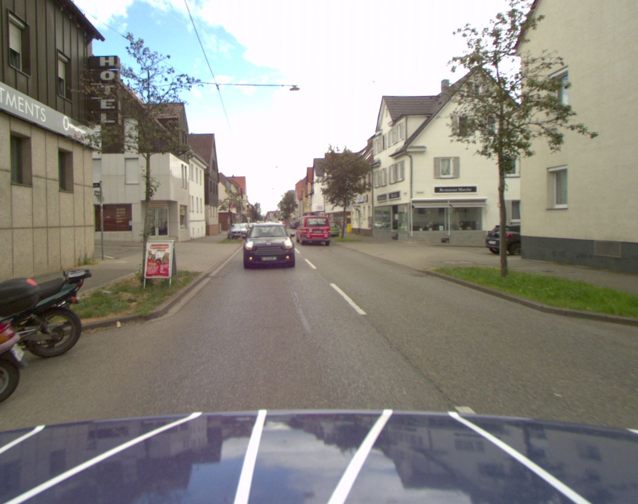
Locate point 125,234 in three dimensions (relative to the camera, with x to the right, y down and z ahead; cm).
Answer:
(-1307, -111, 2313)

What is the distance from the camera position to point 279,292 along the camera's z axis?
8.51 m

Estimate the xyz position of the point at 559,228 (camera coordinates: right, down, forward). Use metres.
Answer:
(7.42, -0.79, 13.02)

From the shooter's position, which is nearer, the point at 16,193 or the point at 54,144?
the point at 16,193

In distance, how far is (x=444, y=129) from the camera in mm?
25452

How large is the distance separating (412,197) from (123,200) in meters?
19.1

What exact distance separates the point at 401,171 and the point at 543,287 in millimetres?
19834

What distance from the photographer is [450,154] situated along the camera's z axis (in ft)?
84.6

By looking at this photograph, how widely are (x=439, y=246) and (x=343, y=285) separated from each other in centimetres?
1262

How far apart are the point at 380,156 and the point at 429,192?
23.7 feet

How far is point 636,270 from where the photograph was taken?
10.7 m

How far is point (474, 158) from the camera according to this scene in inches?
1021

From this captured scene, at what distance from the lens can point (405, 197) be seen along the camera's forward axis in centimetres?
2642

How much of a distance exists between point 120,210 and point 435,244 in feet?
65.8

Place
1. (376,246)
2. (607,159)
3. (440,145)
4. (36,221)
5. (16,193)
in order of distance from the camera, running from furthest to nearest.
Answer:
(440,145), (376,246), (607,159), (36,221), (16,193)

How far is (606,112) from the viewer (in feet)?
36.3

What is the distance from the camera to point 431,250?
1855cm

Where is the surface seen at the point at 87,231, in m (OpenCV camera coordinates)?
(-8.20, -0.71, 11.98)

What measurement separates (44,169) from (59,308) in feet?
26.8

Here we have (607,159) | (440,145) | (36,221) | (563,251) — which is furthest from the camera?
(440,145)

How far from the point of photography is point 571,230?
41.3 feet

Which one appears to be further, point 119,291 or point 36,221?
point 36,221

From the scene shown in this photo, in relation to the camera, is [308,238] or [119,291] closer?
[119,291]
